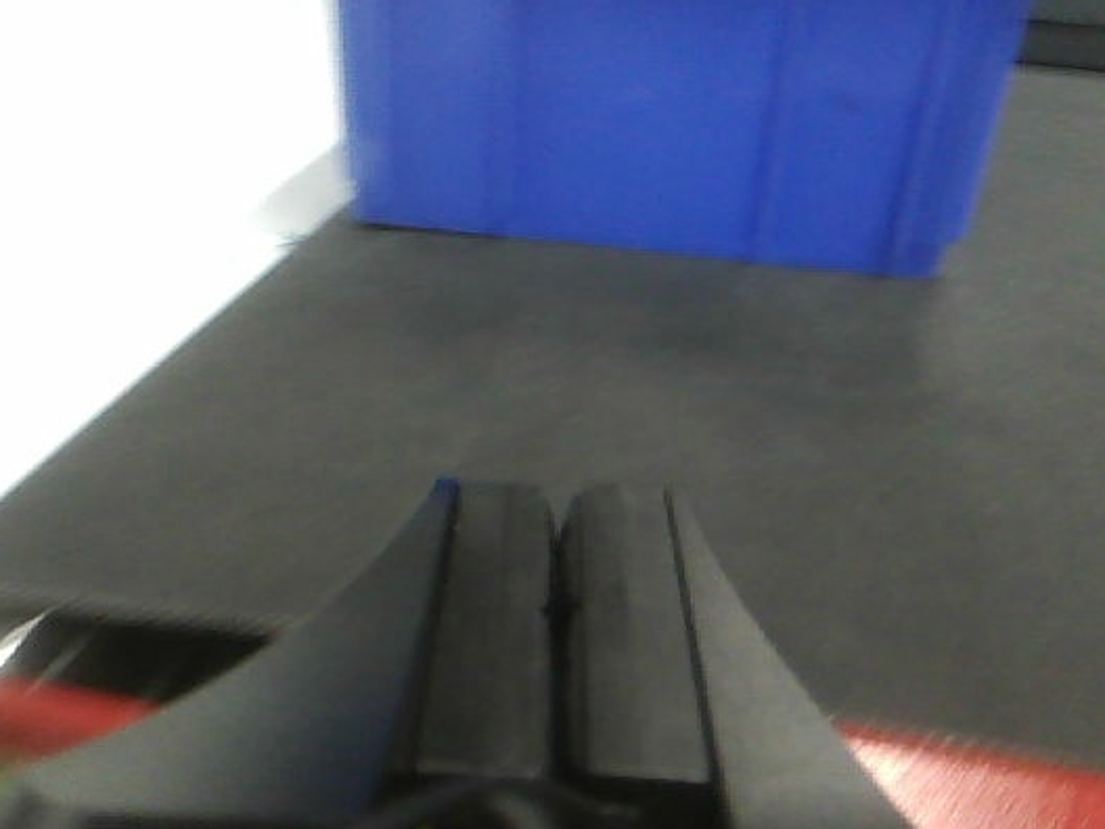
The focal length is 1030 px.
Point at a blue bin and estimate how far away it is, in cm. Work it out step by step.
Position in the image: (712, 65)
Endpoints: (344, 76), (1005, 76)
Apparent size = 1005 - 344 = 661 px
Physical size ≈ 31.5 cm
Depth = focal length * physical size / apparent size = 1030 * 31.5 / 661 = 49.1 cm
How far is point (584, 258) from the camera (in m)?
0.54
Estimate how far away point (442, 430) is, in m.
0.39
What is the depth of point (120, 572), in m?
0.31
